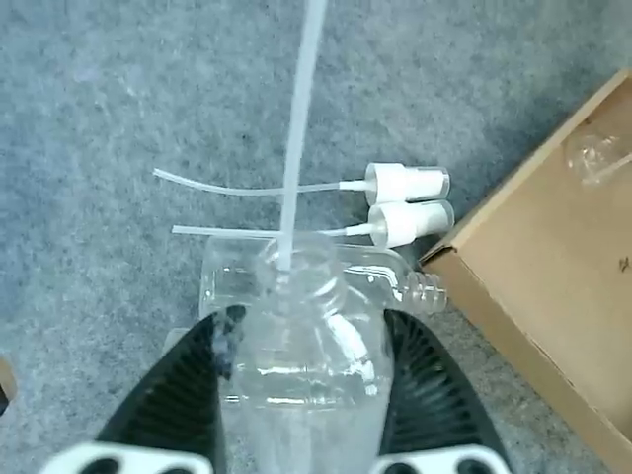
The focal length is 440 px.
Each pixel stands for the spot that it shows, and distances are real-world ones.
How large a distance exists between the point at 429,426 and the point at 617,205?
9.26 inches

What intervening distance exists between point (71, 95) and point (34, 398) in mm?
149

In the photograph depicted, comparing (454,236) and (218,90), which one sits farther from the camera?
(218,90)

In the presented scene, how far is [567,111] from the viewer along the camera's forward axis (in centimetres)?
27.4

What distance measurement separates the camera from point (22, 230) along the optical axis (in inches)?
8.31

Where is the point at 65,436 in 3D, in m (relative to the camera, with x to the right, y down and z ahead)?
(-0.111, 0.085, 0.189)

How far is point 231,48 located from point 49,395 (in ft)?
0.646

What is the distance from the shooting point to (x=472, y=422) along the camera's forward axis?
83mm

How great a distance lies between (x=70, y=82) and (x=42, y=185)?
0.191ft

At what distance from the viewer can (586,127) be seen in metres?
0.266

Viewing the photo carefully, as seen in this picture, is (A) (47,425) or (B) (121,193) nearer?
(A) (47,425)

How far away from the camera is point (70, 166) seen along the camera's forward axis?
223mm

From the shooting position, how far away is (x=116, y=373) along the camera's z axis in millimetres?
199

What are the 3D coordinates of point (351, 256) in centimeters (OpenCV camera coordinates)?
(1.1, 0.9, 21.0)

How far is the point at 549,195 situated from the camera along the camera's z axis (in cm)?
25.4

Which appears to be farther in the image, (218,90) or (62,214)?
(218,90)

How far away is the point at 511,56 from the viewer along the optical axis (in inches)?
10.96
